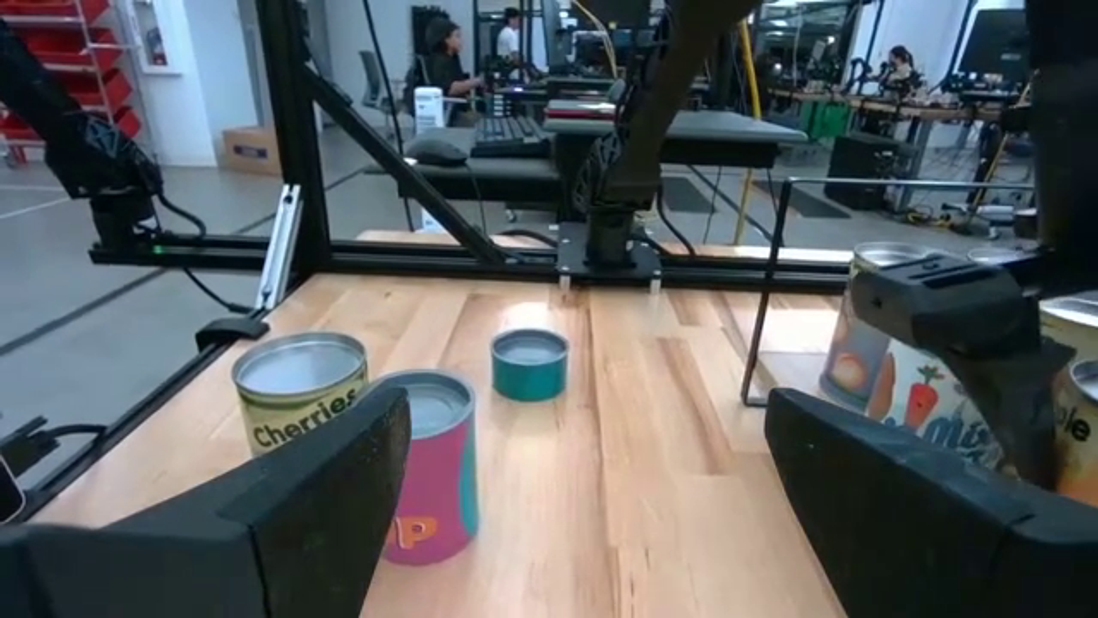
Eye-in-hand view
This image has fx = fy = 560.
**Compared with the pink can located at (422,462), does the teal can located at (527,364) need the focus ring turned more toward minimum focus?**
no

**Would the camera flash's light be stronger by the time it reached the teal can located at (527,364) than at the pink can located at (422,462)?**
no

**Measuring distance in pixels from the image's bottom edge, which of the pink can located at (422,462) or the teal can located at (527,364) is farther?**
the teal can

